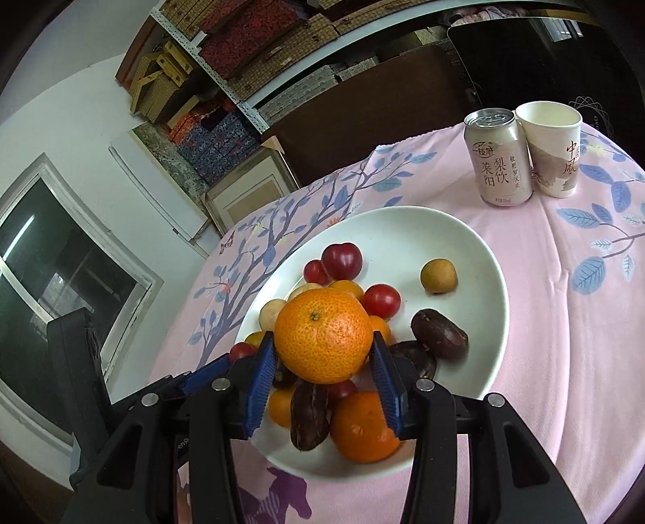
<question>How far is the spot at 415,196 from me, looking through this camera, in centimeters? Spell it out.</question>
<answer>Twenty-nine centimetres</answer>
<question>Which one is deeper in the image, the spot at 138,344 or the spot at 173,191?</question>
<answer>The spot at 173,191</answer>
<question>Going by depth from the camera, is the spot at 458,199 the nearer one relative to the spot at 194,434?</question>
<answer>No</answer>
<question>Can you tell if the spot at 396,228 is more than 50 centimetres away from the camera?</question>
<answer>No</answer>
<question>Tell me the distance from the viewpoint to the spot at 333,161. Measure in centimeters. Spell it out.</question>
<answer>One hundred two centimetres</answer>
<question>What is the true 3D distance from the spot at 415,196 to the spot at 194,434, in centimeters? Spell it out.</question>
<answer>Thirty-two centimetres</answer>
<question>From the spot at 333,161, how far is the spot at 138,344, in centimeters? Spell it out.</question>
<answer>One hundred thirty-three centimetres</answer>
